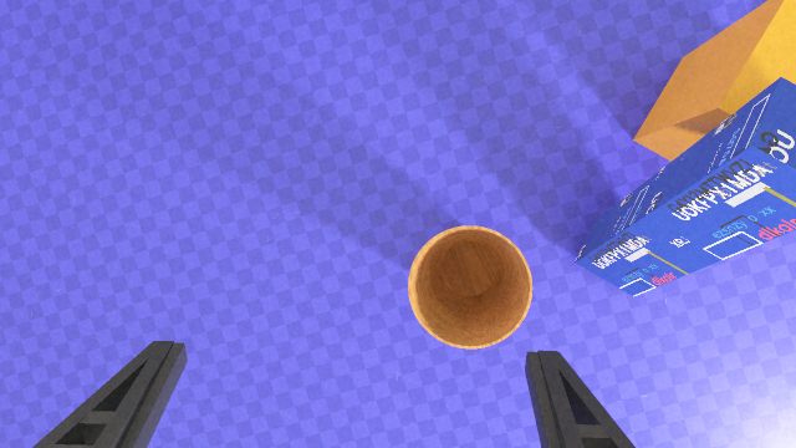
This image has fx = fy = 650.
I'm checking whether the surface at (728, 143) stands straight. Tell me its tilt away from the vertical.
0 degrees
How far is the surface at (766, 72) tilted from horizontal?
0 degrees
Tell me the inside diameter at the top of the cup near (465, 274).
82 millimetres
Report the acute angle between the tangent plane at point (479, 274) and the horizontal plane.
0 degrees
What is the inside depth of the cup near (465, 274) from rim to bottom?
131 millimetres
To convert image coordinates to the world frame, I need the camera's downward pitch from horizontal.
84 degrees
